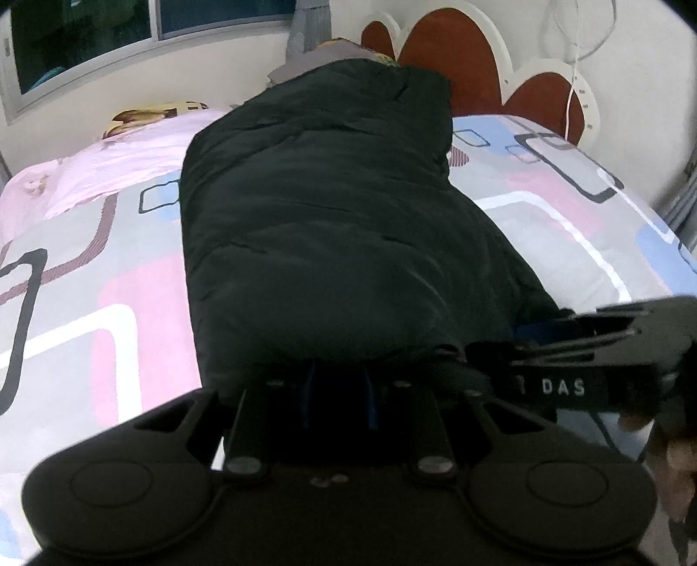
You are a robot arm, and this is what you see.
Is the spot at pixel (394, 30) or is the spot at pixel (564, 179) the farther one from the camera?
the spot at pixel (394, 30)
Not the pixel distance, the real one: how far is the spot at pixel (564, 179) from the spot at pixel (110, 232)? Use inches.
28.6 inches
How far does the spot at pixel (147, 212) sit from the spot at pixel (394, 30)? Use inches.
59.0 inches
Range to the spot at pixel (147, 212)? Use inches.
13.9 inches
